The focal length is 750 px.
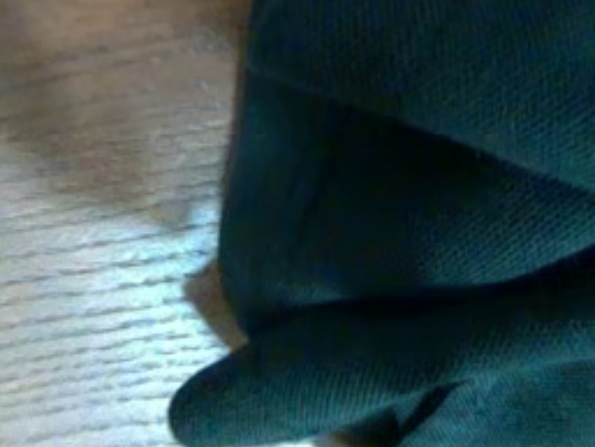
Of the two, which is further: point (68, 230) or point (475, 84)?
point (68, 230)

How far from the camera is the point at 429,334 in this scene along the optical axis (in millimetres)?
112

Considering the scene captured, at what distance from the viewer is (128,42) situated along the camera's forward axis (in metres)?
0.125

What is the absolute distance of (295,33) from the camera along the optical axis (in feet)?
0.337

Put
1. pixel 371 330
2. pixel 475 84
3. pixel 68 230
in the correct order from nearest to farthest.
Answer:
pixel 475 84 < pixel 371 330 < pixel 68 230

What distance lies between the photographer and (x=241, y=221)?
129mm

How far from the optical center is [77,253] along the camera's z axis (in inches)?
5.40

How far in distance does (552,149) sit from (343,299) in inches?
1.63

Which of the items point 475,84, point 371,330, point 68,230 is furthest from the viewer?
point 68,230

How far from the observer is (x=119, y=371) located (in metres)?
0.146

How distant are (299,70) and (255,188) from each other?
28 millimetres

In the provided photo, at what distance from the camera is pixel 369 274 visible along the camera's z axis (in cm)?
11.4

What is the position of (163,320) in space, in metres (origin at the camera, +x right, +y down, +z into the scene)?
(-0.025, 0.019, 0.143)

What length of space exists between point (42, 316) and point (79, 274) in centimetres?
1.1

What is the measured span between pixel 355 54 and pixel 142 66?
4.3 cm

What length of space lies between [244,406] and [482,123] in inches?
2.30

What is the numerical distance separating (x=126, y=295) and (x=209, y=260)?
0.056 ft

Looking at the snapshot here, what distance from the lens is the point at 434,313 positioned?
0.112 m

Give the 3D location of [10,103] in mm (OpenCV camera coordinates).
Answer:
(-48, -20, 127)

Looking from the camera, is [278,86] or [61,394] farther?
[61,394]

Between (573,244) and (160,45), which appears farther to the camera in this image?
(160,45)

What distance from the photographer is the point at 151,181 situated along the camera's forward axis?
13.3 cm

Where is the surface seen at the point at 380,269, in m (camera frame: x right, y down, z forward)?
(0.013, 0.007, 0.113)
